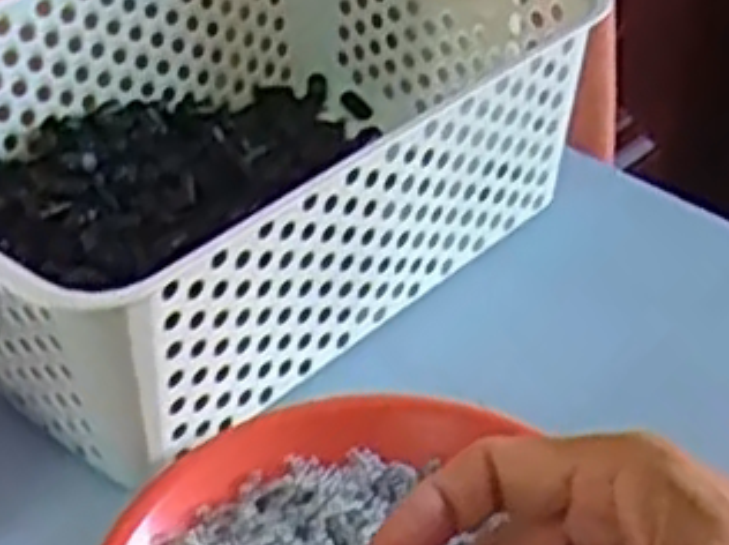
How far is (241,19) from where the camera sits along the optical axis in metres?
0.687

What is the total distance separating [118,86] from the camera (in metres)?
0.645

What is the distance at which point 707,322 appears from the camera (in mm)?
658

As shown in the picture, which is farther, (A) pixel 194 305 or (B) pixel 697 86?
(B) pixel 697 86

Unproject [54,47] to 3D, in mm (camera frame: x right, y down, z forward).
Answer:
(-140, -102, 613)

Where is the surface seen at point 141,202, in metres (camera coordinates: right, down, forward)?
(-0.096, -0.030, 0.576)

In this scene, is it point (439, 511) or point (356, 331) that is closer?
point (439, 511)

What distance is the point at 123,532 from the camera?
473 mm

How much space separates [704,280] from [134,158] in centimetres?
28.4

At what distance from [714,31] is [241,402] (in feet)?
3.790

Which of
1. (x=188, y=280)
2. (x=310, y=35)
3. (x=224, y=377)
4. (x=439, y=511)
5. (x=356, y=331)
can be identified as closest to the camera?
(x=439, y=511)

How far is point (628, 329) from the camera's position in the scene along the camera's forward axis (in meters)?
0.686

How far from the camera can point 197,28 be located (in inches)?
26.19

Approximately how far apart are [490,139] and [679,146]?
1.116 meters

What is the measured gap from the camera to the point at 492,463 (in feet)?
1.187

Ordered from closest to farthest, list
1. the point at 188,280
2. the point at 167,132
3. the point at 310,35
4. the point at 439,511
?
the point at 439,511 → the point at 188,280 → the point at 167,132 → the point at 310,35

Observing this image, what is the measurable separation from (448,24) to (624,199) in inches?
4.98

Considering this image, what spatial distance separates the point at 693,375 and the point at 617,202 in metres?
0.098

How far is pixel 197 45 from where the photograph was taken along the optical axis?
671 mm

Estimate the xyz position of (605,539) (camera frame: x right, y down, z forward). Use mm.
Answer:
(65, 72, 349)

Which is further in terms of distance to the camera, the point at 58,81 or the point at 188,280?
the point at 58,81

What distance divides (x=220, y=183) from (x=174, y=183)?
0.024 metres

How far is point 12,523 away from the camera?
0.504 meters
